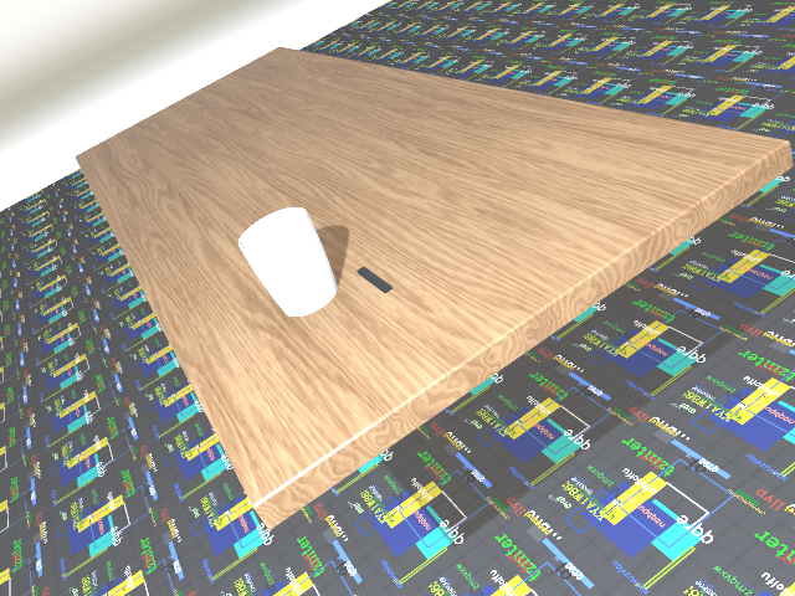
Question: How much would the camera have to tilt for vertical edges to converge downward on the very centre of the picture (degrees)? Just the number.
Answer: 60

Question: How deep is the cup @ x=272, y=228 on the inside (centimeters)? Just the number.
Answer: 8.7

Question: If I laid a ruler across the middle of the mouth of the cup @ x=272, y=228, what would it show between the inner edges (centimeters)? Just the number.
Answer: 7.2

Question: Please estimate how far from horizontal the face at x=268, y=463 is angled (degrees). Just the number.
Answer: 0

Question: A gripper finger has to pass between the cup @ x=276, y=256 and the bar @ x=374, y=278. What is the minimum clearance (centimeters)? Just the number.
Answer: 2.5

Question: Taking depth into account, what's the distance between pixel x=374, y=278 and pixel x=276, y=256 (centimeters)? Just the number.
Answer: 10.5

